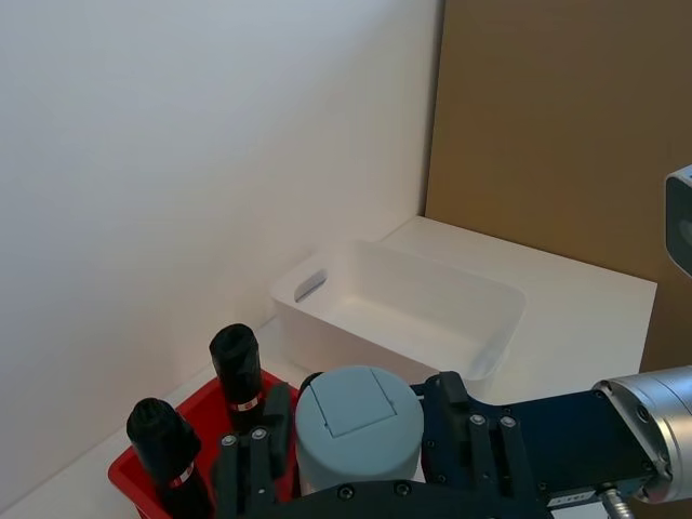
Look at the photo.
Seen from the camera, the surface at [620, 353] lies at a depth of 25 inches.
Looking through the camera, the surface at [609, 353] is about 25 inches away.
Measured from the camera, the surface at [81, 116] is 15 inches away.
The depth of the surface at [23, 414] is 16 inches.
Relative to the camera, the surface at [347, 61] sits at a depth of 26 inches.
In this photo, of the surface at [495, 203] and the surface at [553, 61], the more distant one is the surface at [495, 203].
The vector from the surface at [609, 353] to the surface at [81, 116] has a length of 29 inches.
